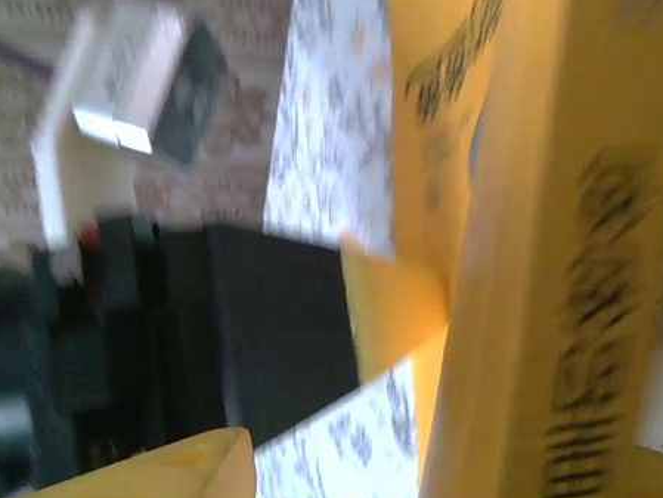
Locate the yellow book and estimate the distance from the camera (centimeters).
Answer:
(550,173), 5.0 centimeters

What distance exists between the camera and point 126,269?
141 mm

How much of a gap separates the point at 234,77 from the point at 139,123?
0.276 m

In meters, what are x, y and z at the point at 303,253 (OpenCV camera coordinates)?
(-0.007, 0.001, 0.142)

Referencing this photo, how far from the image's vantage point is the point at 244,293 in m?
0.141

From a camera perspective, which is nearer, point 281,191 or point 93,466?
point 93,466

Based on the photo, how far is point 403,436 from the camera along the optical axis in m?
0.225

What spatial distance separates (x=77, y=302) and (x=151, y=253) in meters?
0.020

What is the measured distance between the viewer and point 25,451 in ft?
0.514

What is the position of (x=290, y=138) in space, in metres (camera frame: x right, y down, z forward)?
(-0.024, -0.066, 0.344)

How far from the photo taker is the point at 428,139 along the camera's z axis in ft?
0.544

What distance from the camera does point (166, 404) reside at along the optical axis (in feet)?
0.468

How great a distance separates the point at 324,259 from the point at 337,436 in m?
0.174

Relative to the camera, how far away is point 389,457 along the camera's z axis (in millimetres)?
237

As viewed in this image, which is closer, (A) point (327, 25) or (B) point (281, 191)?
(A) point (327, 25)

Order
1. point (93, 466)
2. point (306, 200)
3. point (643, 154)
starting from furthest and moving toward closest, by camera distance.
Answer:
point (306, 200)
point (93, 466)
point (643, 154)

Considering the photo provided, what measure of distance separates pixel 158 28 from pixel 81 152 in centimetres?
4.1

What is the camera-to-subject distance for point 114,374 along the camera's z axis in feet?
0.431
